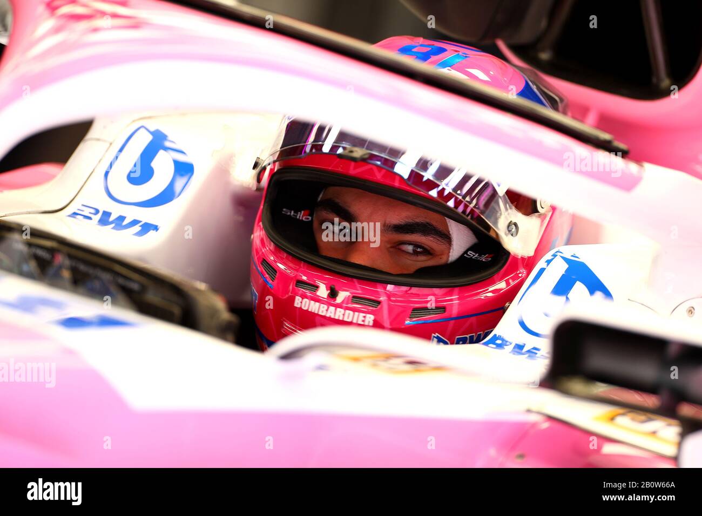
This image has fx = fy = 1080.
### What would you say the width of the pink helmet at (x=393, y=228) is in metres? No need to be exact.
Maybe 0.25 metres.

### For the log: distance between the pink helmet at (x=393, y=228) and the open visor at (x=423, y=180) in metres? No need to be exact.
roughly 0.08 metres

